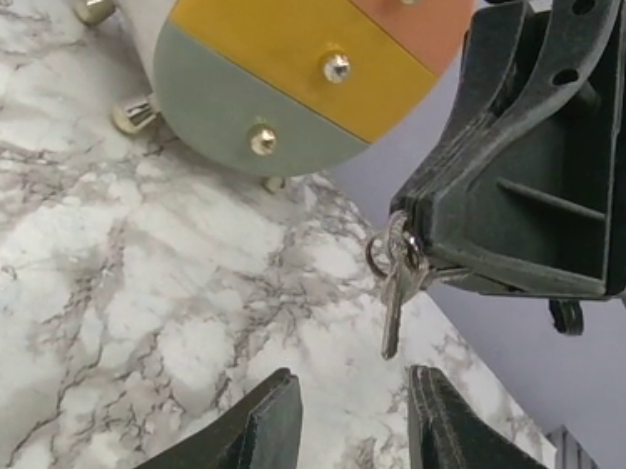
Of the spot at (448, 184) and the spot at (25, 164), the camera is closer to the spot at (448, 184).
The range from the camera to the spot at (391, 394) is 20.6in.
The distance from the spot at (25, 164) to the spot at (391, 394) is 12.3in.
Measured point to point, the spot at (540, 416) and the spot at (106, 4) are 24.8in apart.
